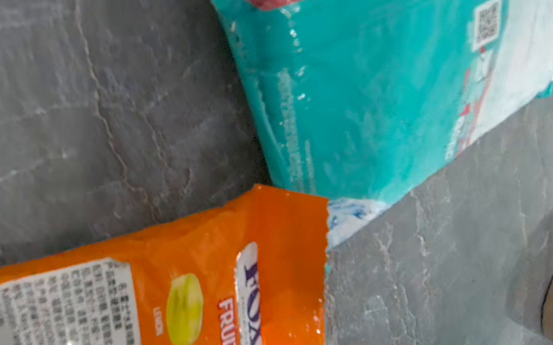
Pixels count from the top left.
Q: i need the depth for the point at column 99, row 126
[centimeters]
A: 9.3
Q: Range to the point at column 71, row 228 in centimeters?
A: 9.3
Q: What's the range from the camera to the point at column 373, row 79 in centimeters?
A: 12.0
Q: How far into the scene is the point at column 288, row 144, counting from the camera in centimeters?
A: 11.5
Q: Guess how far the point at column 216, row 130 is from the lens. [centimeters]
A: 11.7
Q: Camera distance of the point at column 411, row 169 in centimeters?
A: 14.7
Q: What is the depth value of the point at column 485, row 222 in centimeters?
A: 24.4
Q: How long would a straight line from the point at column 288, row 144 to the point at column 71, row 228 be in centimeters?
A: 6.3
